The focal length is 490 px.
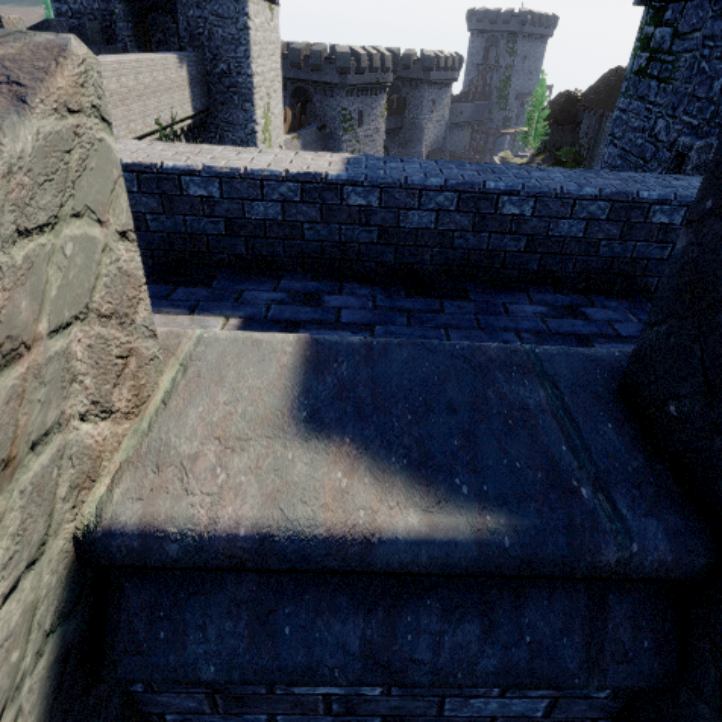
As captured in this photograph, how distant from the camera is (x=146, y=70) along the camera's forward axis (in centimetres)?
1936

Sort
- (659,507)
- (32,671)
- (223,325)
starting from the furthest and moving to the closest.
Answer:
(223,325), (659,507), (32,671)

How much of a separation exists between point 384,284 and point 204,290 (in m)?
1.75

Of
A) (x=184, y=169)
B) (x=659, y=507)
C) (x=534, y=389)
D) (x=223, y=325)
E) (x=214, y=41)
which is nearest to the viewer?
(x=659, y=507)

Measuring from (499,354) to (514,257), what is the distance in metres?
3.33

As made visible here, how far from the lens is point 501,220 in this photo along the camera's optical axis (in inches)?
186

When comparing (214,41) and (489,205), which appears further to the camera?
(214,41)

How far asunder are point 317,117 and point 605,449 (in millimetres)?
56064

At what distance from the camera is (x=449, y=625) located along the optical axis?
4.43 ft

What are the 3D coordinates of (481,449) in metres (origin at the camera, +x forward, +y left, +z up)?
(1.47, -0.37, -0.27)

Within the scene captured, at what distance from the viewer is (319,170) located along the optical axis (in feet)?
15.0

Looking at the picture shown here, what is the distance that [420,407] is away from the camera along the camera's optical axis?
163cm

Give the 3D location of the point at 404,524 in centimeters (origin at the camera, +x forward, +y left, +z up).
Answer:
(124, -11, -42)

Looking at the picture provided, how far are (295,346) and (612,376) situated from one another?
1.23 metres

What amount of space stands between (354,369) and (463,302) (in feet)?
10.2

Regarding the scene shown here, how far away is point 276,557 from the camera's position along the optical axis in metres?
1.23

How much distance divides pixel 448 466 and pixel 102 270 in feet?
3.54

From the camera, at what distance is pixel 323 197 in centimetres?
465

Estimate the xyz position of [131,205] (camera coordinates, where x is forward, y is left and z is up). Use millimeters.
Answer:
(4740, 2194, 1495)

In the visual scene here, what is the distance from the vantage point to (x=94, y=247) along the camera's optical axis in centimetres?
125

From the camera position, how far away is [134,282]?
147 centimetres

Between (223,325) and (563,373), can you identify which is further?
(223,325)

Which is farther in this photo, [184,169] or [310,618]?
[184,169]
